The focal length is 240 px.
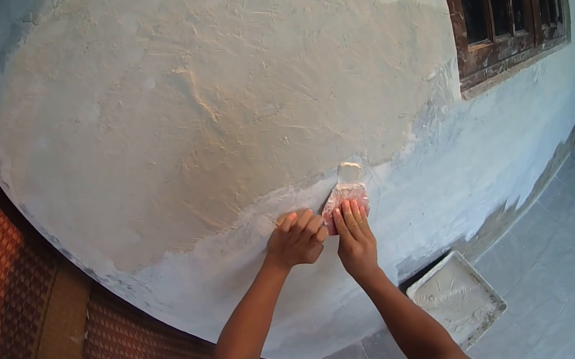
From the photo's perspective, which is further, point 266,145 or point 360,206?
point 360,206

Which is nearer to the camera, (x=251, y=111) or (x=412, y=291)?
(x=251, y=111)

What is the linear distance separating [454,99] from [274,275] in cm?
49.3

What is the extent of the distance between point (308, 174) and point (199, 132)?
0.187m

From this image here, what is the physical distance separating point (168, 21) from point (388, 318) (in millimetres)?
558

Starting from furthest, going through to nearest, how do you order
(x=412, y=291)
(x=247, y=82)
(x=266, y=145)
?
(x=412, y=291)
(x=266, y=145)
(x=247, y=82)

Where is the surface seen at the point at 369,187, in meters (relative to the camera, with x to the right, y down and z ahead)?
(0.159, 0.016, 0.457)

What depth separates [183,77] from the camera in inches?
10.45

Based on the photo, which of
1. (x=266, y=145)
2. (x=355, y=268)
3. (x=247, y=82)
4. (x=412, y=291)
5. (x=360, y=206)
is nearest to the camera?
(x=247, y=82)

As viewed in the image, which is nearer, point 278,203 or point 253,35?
point 253,35

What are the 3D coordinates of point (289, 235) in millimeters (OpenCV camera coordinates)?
(4, 101, 430)

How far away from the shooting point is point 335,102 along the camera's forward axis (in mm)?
341

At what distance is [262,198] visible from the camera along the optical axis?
15.92 inches

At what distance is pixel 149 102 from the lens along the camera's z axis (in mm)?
270

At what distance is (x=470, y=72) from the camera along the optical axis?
0.401 metres

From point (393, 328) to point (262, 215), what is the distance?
1.040 feet

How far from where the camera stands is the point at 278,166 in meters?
0.379

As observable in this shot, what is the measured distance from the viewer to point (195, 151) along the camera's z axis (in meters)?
0.326

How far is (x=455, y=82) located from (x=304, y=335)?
997 millimetres

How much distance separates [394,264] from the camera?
68.9cm

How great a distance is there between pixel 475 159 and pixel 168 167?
72.5cm

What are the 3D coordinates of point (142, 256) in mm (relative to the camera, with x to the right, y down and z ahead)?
(-287, 149, 401)

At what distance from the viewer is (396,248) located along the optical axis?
63.9 centimetres
